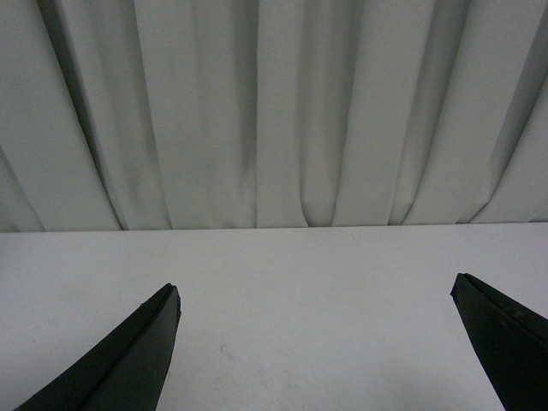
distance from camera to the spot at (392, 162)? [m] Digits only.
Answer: 0.506
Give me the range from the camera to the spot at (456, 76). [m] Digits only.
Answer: 0.440
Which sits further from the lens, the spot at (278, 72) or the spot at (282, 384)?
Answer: spot at (278, 72)
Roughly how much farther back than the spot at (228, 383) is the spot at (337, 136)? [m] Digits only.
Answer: 0.147
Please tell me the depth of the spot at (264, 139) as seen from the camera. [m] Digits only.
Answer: 0.474
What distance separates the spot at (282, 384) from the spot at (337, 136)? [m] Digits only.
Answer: 0.334
